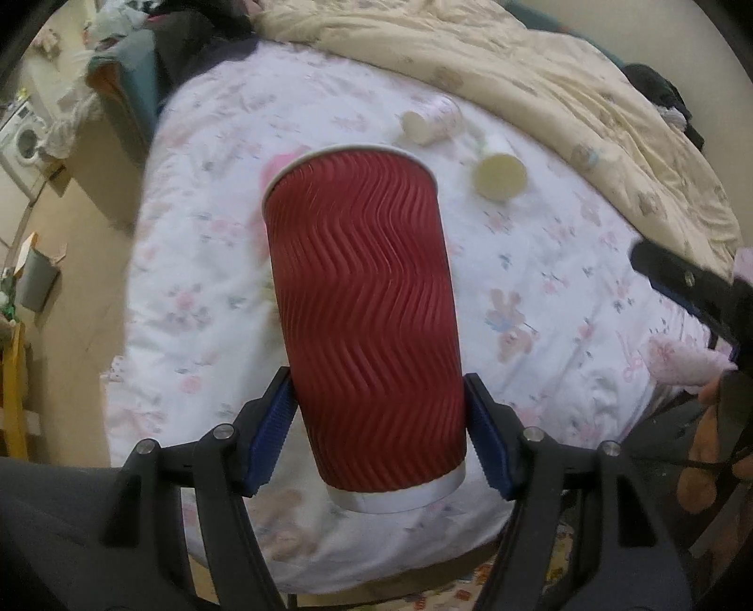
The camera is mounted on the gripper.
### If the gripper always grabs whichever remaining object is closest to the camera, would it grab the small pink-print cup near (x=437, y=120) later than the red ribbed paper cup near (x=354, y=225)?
yes

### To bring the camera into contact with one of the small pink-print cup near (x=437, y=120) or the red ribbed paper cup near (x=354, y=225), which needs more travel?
the small pink-print cup

